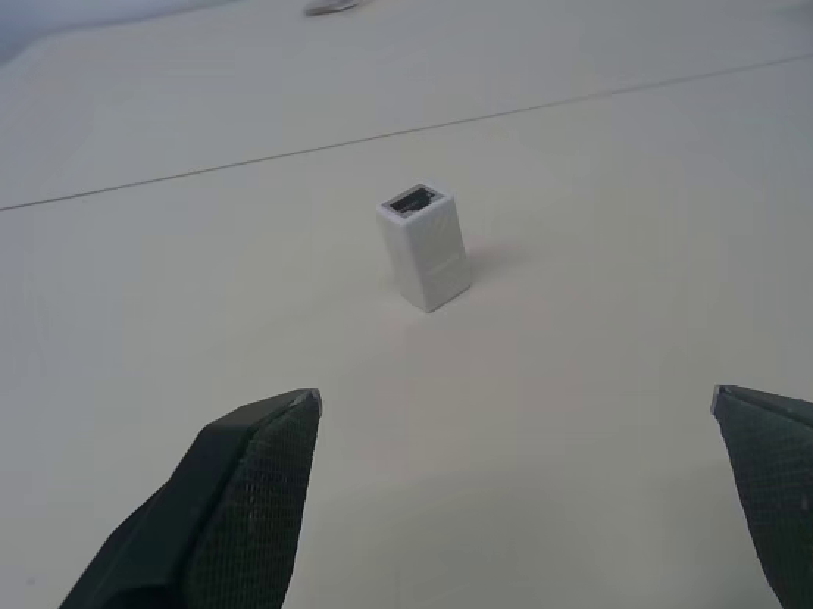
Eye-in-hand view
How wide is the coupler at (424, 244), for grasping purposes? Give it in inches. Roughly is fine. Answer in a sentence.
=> The real width of the coupler at (424, 244) is roughly 1 in.
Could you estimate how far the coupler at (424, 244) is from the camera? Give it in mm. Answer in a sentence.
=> The coupler at (424, 244) sits 183 mm from the camera.
